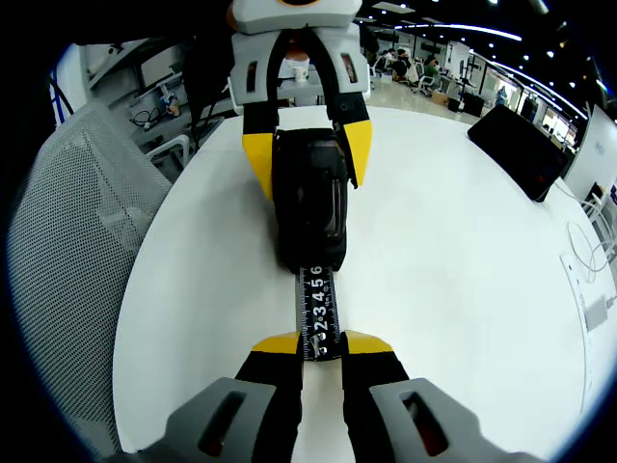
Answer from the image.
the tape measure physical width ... 2 cm
